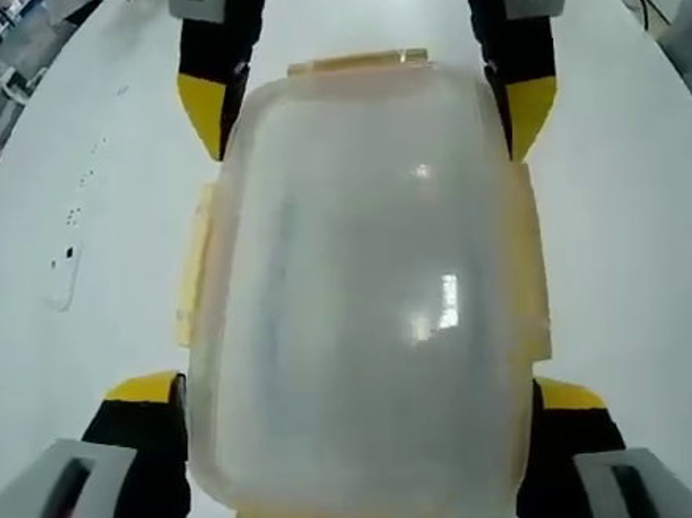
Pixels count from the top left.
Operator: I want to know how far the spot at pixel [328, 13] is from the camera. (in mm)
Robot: I'd estimate 250 mm.
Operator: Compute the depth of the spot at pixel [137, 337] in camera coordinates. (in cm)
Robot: It's 19.4 cm away.
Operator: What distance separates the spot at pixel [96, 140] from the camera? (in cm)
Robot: Maybe 28.4 cm.
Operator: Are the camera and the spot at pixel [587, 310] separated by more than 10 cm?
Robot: Yes.
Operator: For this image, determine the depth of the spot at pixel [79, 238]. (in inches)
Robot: It's roughly 9.5 in from the lens.
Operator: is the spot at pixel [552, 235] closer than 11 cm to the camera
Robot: No.
